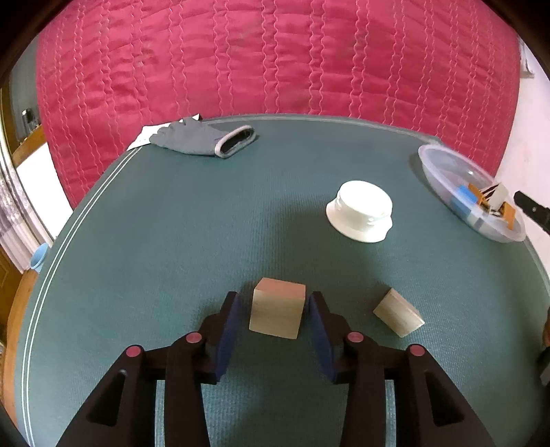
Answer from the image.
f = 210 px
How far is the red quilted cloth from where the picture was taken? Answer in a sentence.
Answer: The camera is separated from the red quilted cloth by 314 mm.
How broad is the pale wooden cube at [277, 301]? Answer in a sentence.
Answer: The width of the pale wooden cube at [277, 301] is 28 mm.
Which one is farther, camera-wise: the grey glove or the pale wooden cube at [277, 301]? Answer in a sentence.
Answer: Between the grey glove and the pale wooden cube at [277, 301], the greater distance from the camera belongs to the grey glove.
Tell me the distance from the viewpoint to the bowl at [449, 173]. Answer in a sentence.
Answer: From where the picture was taken, the bowl at [449, 173] is about 263 mm away.
